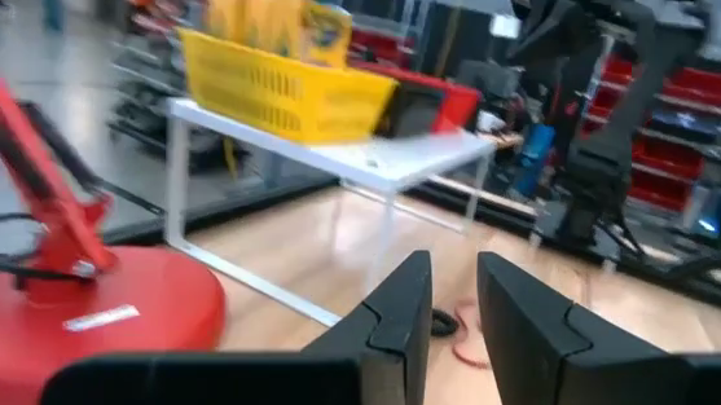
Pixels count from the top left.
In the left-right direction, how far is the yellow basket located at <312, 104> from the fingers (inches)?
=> Should be 3.4 inches left.
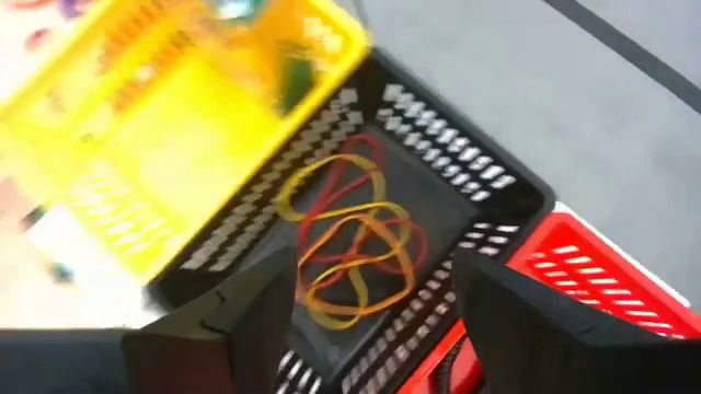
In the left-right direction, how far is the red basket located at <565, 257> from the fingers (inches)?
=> Should be 3.6 inches right.
